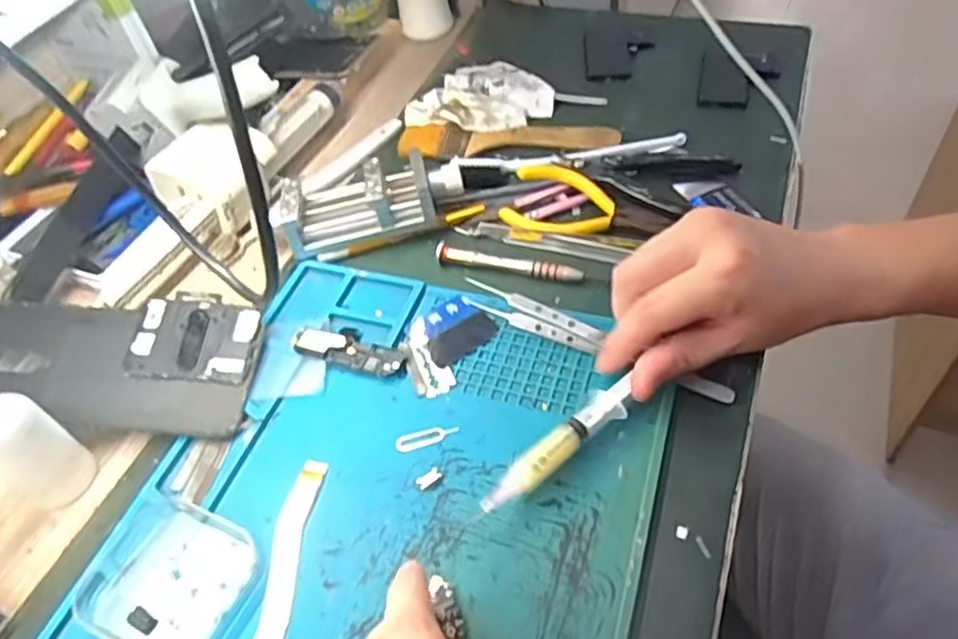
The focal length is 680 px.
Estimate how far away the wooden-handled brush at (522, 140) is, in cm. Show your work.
Edges: (398, 140), (620, 140)
Real size across the line of sight ≈ 17.0 cm
Apparent size = 620 − 398 = 222 px
Depth = focal length × real size ÷ apparent size = 680 × 17.0 ÷ 222 = 52.1 cm
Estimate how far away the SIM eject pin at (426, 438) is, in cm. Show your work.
Edges: (395, 447), (458, 429)
Real size across the line of sight ≈ 3.4 cm
Apparent size = √((458 − 395)² + (447 − 429)²) = 66 px
Depth = focal length × real size ÷ apparent size = 680 × 3.4 ÷ 66 = 35.0 cm
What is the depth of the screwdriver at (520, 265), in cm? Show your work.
Edges: (436, 252), (585, 278)
Real size across the line of sight ≈ 9.6 cm
Apparent size = √((585 − 436)² + (278 − 252)²) = 151 px
Depth = focal length × real size ÷ apparent size = 680 × 9.6 ÷ 151 = 43.2 cm
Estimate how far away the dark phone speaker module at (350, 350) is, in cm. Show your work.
Edges: (293, 338), (407, 365)
Real size across the line of sight ≈ 6.8 cm
Apparent size = √((407 − 293)² + (365 − 338)²) = 117 px
Depth = focal length × real size ÷ apparent size = 680 × 6.8 ÷ 117 = 39.5 cm
